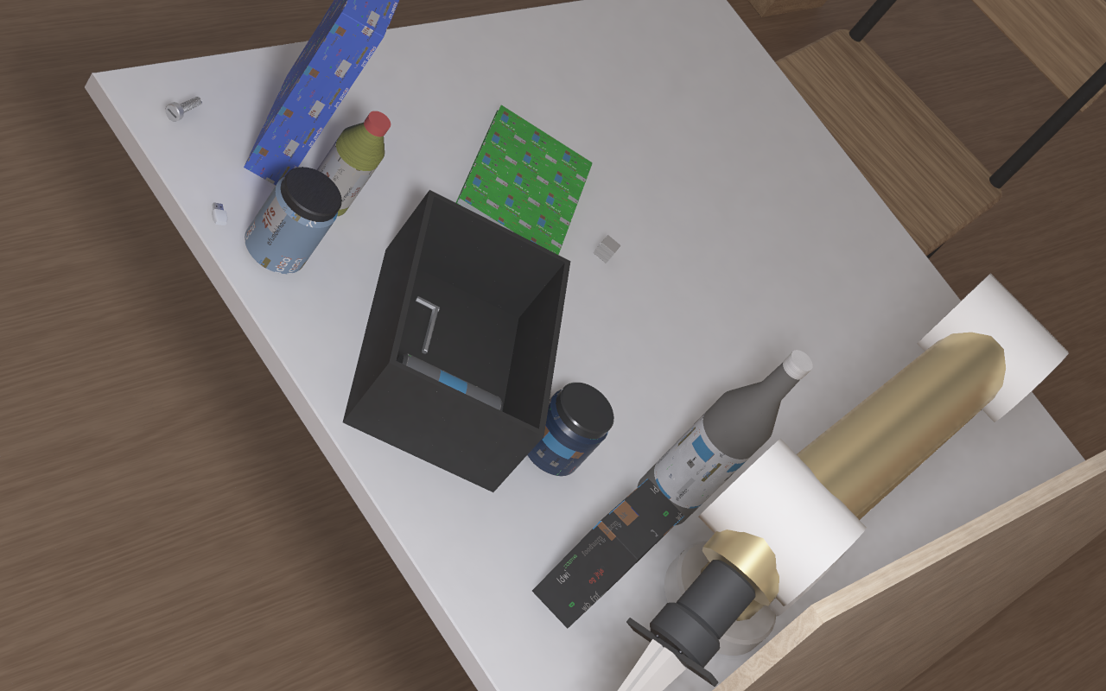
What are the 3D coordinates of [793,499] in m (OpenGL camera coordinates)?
(0.226, -0.145, -1.953)

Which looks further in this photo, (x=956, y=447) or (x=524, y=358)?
(x=956, y=447)

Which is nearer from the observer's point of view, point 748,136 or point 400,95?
point 400,95

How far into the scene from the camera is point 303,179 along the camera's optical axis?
242.8 centimetres

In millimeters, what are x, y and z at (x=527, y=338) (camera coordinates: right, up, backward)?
(-32, 9, -2575)

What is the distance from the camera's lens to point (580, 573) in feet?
7.650

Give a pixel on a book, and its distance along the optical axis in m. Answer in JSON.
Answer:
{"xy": [525, 180], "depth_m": 2.809}

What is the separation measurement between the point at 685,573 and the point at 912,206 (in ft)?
4.467

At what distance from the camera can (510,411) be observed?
2.503 m

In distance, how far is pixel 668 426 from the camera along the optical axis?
8.786 ft

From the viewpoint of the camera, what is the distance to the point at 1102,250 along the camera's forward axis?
4844 mm

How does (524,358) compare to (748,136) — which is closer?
(524,358)

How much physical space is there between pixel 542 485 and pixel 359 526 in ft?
2.446

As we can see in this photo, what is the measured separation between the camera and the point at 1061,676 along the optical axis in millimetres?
3830

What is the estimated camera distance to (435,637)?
10.247 feet

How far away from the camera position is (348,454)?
2.365m

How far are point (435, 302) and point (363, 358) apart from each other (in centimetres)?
17.8

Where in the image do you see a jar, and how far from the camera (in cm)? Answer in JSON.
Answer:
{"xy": [572, 428], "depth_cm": 245.2}

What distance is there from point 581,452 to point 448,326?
0.242 metres
